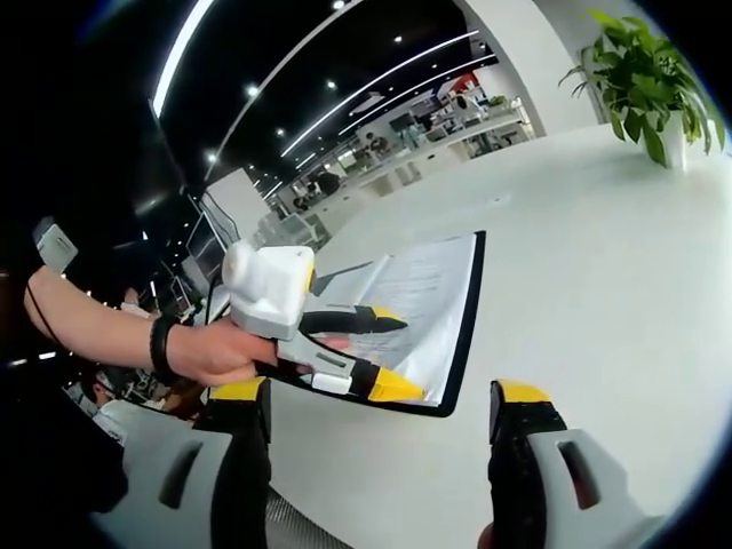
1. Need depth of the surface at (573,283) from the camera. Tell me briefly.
I'd estimate 20 cm.
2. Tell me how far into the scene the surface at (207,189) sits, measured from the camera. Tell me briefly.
362 cm or so.
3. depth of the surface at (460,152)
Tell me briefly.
Approximately 244 cm.
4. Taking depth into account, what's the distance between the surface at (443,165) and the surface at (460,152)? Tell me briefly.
55 cm or so.
